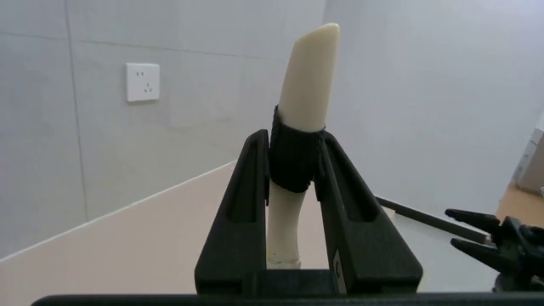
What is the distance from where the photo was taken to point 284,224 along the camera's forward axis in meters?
0.130
